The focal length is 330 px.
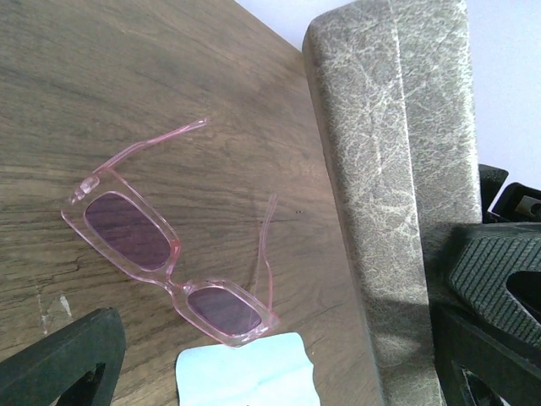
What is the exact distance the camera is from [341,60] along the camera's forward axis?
0.070 metres

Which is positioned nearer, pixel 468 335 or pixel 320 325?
pixel 468 335

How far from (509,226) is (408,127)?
3.6 centimetres

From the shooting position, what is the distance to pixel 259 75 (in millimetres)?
494

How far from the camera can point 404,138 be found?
7.5 centimetres

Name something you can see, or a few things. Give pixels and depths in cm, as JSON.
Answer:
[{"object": "case", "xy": [397, 169], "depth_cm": 7.7}, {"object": "light blue cloth", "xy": [245, 376], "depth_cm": 22.8}, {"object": "sunglasses", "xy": [161, 262], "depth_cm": 21.6}]

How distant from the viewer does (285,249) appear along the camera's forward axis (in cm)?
33.9

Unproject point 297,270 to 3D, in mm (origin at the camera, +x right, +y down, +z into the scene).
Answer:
(25, 66, 341)

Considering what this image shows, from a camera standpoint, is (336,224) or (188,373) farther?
(336,224)

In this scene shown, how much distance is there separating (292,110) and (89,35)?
33.0 cm

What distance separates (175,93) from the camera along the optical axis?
1.022 ft

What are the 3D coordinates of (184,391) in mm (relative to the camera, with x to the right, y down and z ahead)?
(-52, 107, 190)

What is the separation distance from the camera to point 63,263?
0.557ft

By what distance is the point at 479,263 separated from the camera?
0.078 m

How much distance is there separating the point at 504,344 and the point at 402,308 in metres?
0.024

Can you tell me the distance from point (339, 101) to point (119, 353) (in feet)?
0.294

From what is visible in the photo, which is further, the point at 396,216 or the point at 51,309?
the point at 51,309

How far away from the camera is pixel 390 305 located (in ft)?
0.287
